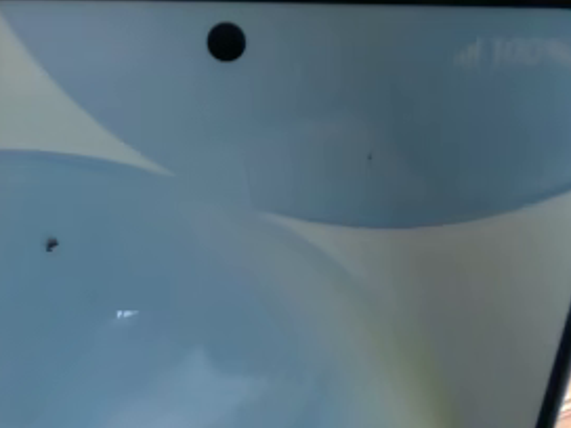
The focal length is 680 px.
Question: From where this photo was taken, how far away is the phone at (x=242, y=357)?
Answer: 7.4 cm

Question: please estimate depth for the surface at (x=464, y=414)
Answer: 7.8 cm

Question: Estimate how far from the lens the surface at (x=519, y=424) is.
Answer: 7.9 cm

Question: Distance between the surface at (x=519, y=424) and the phone at (x=242, y=357) please
Answer: 3.3 cm

